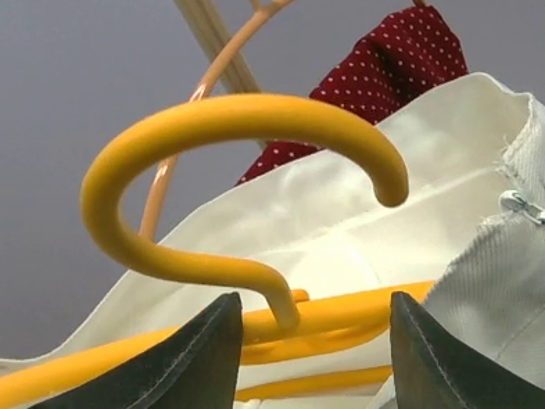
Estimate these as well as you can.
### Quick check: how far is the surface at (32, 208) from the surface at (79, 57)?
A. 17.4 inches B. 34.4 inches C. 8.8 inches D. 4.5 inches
C

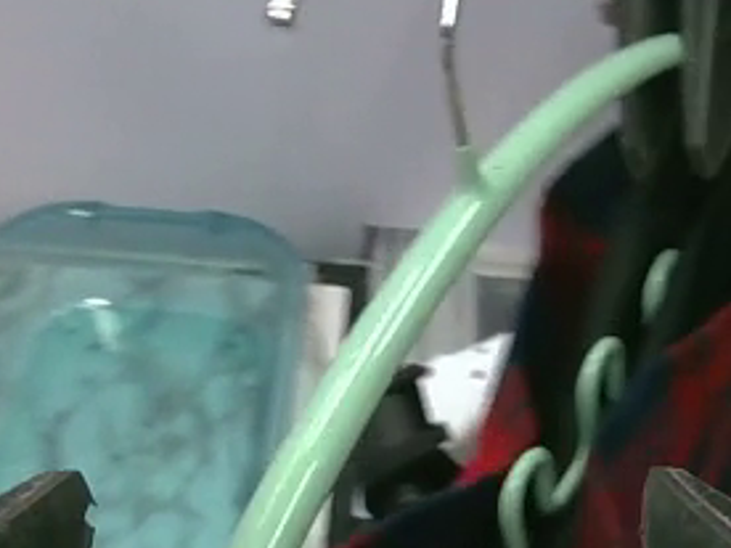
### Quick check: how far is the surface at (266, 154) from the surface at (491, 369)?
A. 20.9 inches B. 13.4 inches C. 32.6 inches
B

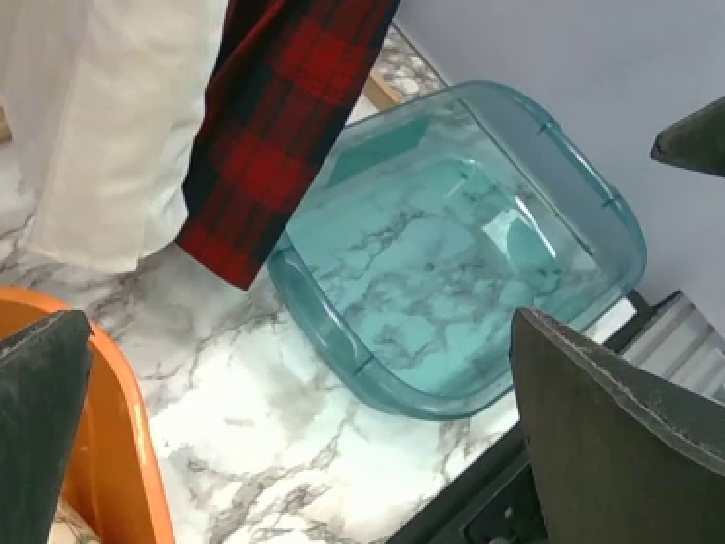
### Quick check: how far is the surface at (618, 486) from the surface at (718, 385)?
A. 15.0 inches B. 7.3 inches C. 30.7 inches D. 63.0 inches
C

